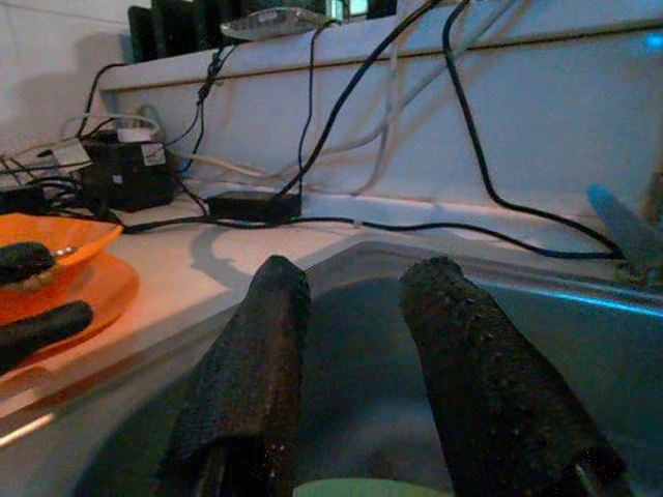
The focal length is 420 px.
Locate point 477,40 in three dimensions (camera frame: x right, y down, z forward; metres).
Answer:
(0.133, -0.186, 0.372)

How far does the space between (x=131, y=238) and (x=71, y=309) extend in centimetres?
31.5

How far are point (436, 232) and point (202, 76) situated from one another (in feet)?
1.341

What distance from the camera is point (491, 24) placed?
36.1 centimetres

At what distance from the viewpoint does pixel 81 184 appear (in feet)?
2.136

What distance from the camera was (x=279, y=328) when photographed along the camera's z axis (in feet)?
0.237

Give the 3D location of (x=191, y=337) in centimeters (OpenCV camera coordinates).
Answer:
(-9.5, 6.2, 28.3)

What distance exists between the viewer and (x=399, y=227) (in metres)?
0.480

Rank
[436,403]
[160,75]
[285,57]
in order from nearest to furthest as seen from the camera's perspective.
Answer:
[436,403], [285,57], [160,75]

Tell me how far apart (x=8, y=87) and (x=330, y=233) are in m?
0.611

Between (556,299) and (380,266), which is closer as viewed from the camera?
(556,299)

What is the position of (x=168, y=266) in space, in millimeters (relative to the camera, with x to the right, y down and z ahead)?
(-162, 20, 417)

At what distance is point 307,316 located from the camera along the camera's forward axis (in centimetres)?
9.4

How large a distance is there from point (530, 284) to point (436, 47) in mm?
237

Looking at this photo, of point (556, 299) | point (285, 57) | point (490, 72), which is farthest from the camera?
point (285, 57)

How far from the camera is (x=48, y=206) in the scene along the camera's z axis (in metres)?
0.535

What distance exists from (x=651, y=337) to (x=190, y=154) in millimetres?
633

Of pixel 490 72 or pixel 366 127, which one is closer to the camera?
pixel 490 72

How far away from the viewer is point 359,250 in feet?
1.415

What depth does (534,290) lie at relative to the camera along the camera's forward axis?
0.335 meters

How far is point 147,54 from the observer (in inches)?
29.53

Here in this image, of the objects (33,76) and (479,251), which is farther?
(33,76)

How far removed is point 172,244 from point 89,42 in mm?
529
